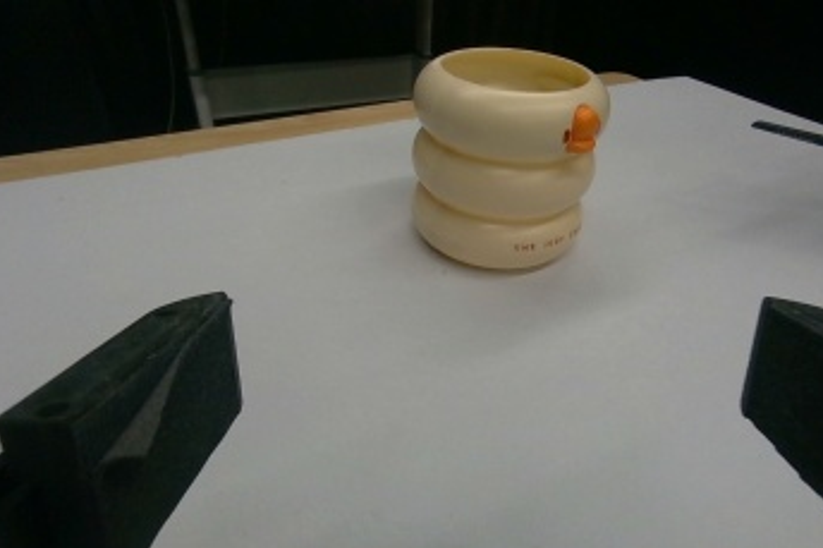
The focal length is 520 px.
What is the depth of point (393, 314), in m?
0.260
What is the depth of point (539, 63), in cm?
29.8
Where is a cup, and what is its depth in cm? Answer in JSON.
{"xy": [510, 154], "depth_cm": 24.6}
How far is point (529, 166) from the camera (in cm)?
25.4
